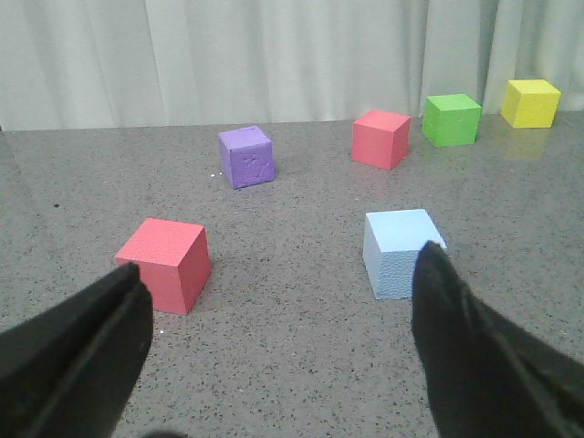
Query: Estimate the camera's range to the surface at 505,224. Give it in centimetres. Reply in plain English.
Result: The estimated depth of the surface at 505,224 from the camera is 51.6 cm.
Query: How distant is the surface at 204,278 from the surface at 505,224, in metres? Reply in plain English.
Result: A string stretched from the surface at 505,224 to the surface at 204,278 would measure 0.341 m.
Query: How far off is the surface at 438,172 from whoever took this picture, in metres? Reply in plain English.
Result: The camera is separated from the surface at 438,172 by 0.619 m.
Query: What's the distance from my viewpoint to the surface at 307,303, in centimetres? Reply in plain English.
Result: The z-distance from the camera to the surface at 307,303 is 42.3 cm.
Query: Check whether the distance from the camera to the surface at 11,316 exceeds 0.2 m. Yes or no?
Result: Yes
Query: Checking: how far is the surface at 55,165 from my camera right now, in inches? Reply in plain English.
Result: The depth of the surface at 55,165 is 26.5 in.
